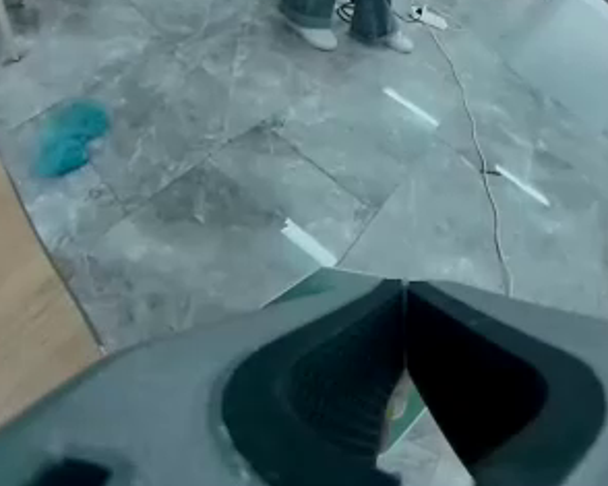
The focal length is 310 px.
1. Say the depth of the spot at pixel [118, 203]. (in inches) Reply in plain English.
The spot at pixel [118, 203] lies at roughly 27.1 inches from the camera.
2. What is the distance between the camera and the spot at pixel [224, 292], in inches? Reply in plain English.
In this image, the depth of the spot at pixel [224, 292] is roughly 26.5 inches.
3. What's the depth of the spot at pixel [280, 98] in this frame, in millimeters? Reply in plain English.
The camera is separated from the spot at pixel [280, 98] by 878 millimeters.
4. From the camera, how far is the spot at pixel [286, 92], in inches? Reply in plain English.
The estimated depth of the spot at pixel [286, 92] from the camera is 35.2 inches.
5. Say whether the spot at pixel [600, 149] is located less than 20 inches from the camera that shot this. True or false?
False
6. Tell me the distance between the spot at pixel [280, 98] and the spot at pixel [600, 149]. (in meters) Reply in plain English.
The straight-line distance between the spot at pixel [280, 98] and the spot at pixel [600, 149] is 1.688 meters.
